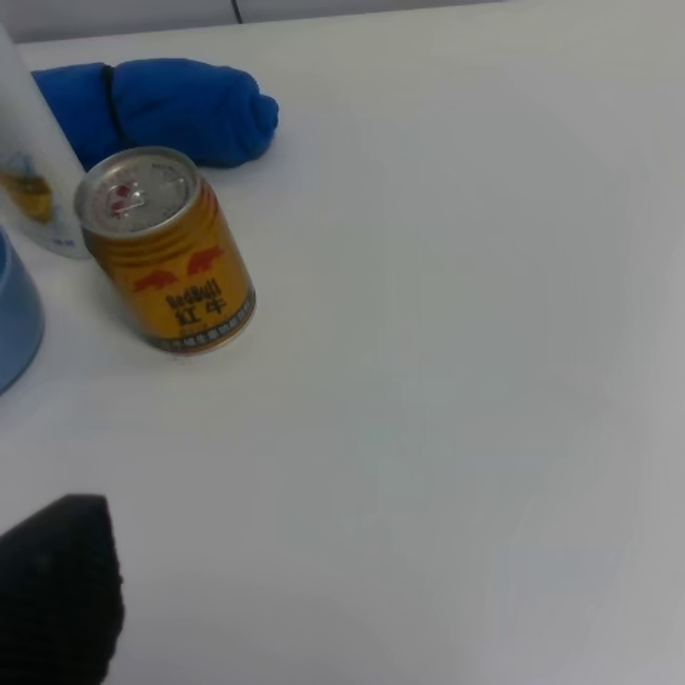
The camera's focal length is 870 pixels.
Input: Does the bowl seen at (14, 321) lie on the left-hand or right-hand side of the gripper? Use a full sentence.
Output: With the gripper as reference, the bowl seen at (14, 321) sits to the left.
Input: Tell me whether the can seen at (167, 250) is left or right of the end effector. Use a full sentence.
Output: The side of the gripper that the can seen at (167, 250) is on is the left.
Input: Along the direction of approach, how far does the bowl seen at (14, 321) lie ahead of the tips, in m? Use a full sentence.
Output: The forward offset of the bowl seen at (14, 321) from the gripper's fingertips along the gripper's pointing direction is 0.328 m.
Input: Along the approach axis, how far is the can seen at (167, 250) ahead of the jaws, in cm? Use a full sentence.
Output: The along-axis distance from the fingertips to the can seen at (167, 250) works out to 30.3 cm.
